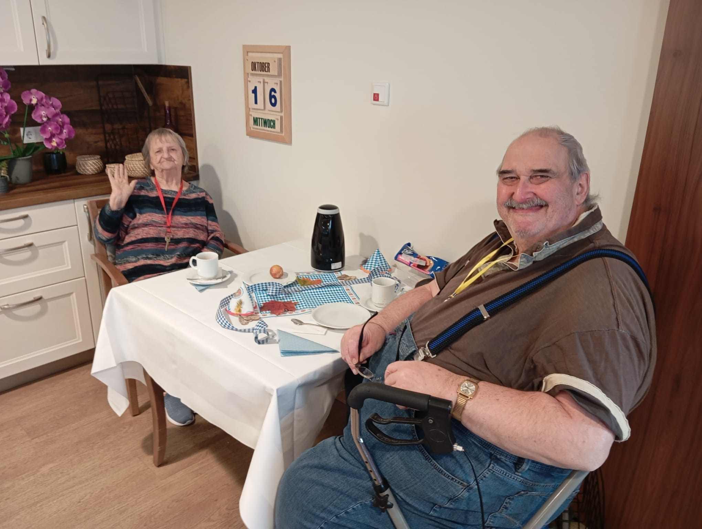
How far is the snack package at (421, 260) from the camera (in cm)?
198.4
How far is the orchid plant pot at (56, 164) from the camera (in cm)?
270.3
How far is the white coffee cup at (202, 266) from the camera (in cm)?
187.9
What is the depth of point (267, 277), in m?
1.96
